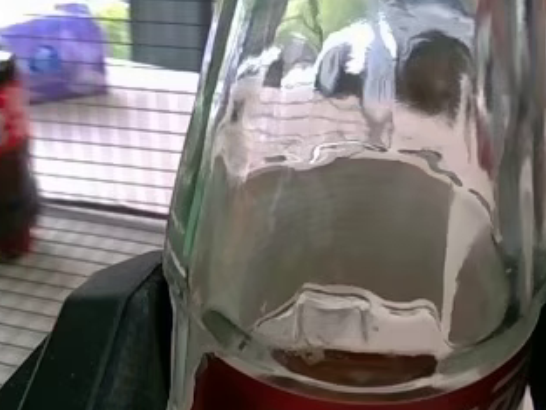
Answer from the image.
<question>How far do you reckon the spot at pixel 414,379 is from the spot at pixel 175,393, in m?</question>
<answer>0.03 metres</answer>
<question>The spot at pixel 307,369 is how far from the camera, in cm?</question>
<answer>7 centimetres</answer>
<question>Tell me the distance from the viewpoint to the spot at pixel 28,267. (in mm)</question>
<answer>367 millimetres</answer>
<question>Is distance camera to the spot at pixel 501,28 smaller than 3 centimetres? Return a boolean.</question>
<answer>False</answer>
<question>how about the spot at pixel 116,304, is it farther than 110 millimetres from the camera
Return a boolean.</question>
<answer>False</answer>
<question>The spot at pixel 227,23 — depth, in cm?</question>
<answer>8 centimetres</answer>
